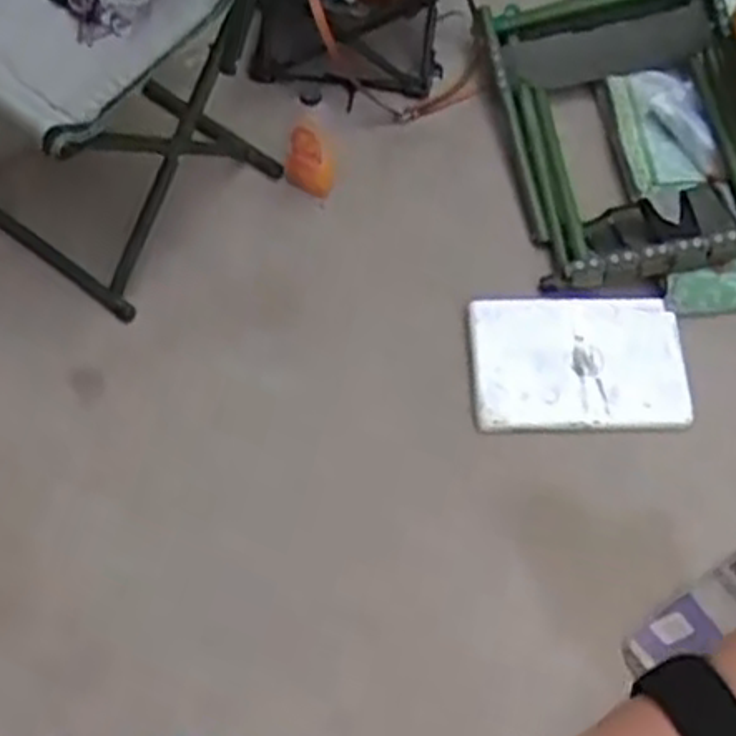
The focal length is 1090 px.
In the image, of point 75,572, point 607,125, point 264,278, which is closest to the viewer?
point 75,572

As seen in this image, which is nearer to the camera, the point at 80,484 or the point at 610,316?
the point at 80,484

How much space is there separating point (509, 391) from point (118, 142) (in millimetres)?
596

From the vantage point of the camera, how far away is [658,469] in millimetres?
1522

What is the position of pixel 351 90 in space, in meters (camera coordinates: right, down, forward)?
(-0.025, -0.412, 1.622)

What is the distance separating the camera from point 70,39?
4.195 ft

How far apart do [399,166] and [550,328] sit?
31.6 centimetres

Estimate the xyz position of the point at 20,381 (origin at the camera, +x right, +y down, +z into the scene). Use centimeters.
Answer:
(-44.2, 1.7, 138.3)

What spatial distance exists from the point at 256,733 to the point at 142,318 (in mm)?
552

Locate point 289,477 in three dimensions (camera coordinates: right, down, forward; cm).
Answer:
(-10.1, 14.1, 140.4)

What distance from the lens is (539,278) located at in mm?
1535

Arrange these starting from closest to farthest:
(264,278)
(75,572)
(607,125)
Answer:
1. (75,572)
2. (264,278)
3. (607,125)

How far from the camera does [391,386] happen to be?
4.697 ft

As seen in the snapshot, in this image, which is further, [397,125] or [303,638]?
[397,125]

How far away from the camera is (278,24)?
157.3cm

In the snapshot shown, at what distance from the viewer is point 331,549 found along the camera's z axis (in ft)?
4.580

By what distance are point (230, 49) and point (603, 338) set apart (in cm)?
63.3

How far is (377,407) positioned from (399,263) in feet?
0.714

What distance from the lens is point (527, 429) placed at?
146.0cm

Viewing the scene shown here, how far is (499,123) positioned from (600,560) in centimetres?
64.0

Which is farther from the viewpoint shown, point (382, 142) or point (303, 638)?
point (382, 142)

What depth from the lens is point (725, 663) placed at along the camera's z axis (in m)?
0.380

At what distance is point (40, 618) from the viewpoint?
4.198 ft
